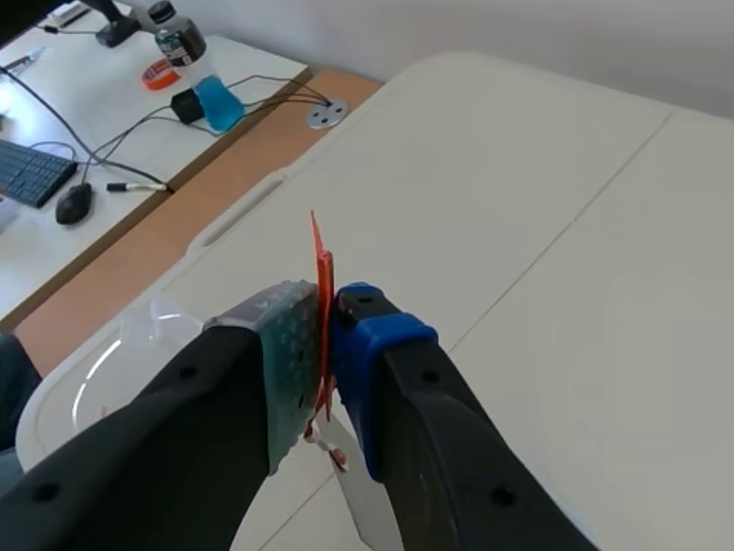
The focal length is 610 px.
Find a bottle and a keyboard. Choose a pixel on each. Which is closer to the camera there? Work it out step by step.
Bottle: pixel (180, 40), depth ≈ 94.5 cm
Keyboard: pixel (30, 176), depth ≈ 117.4 cm
Compare the depths: 94.5 < 117.4
Answer: bottle
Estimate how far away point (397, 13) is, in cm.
86.3
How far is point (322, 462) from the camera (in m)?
0.385
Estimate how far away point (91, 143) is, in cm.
119.9
